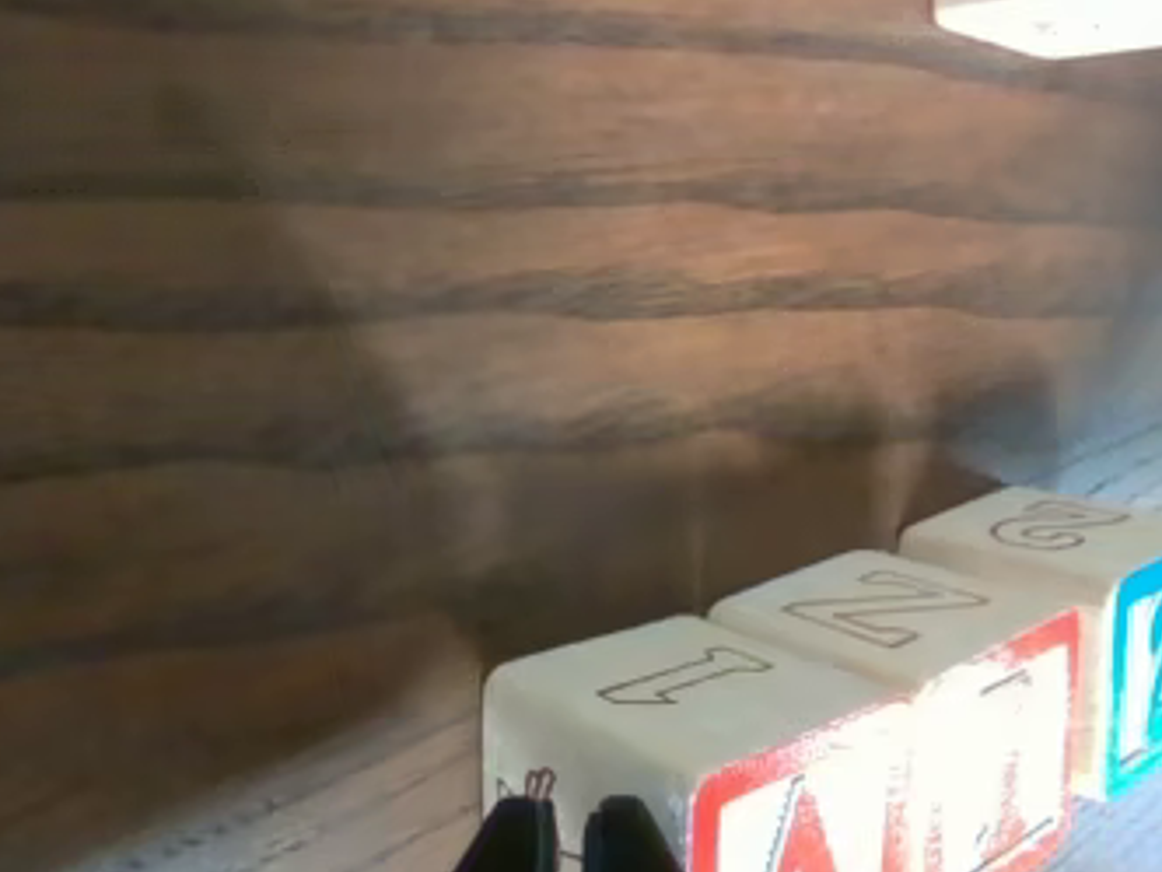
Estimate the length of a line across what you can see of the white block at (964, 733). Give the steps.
Actual size ~ 4.1 cm
Edges: (855, 553), (1043, 861)
Size in the image = sqrt((1043 - 855)**2 + (861 - 553)**2) = 361 px
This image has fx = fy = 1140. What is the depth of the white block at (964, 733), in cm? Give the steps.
Depth = focal length * actual size / size in the image = 1140 * 4.1 / 361 = 12.9 cm
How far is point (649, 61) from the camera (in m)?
0.117
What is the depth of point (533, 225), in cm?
11.1
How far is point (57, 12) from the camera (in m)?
0.082
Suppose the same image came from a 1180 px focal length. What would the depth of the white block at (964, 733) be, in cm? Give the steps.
Depth = focal length * actual size / size in the image = 1180 * 4.1 / 361 = 13.4 cm
